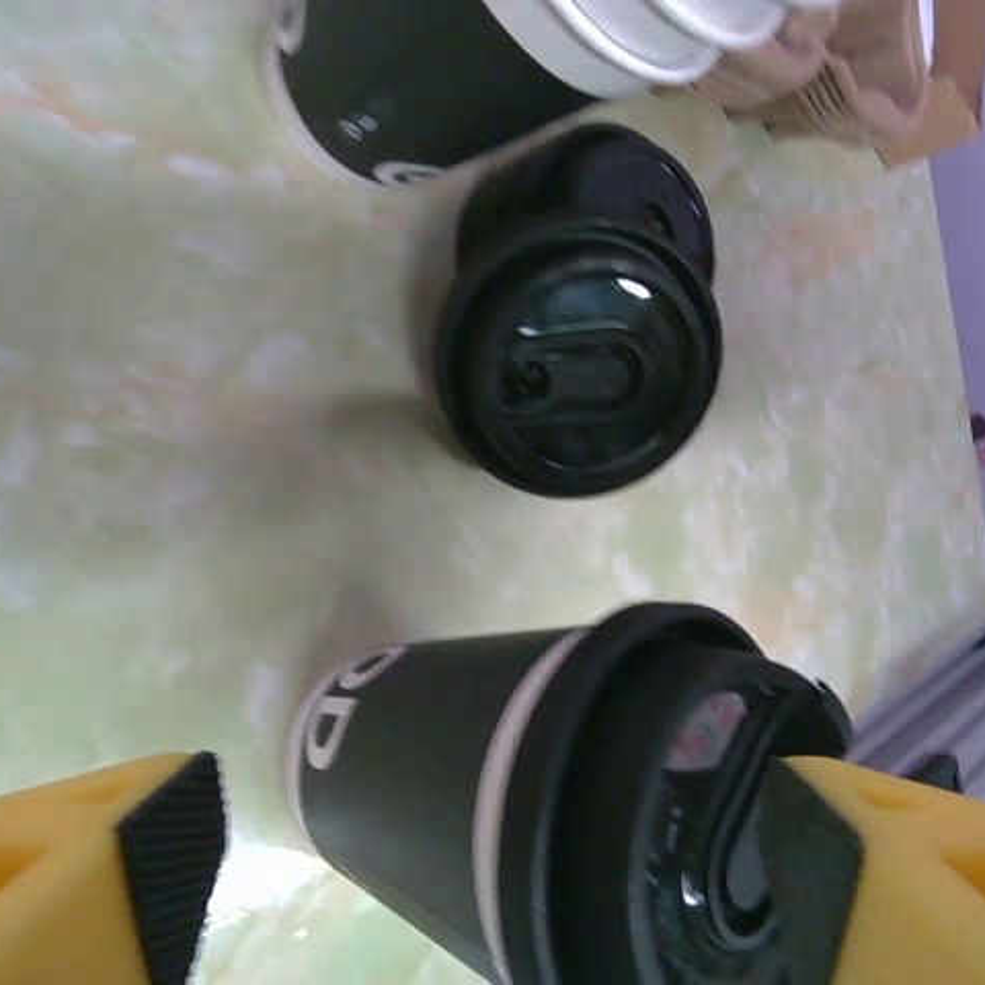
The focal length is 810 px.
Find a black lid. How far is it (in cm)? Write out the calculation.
Position in the image: (577, 349)
Opposite edges: (436, 356), (719, 356)
Apparent size = 719 - 436 = 283 px
Physical size ~ 8.6 cm
Depth = focal length * physical size / apparent size = 810 * 8.6 / 283 = 24.6 cm
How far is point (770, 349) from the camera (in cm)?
41.2
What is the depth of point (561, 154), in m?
0.26
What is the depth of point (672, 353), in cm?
23.8
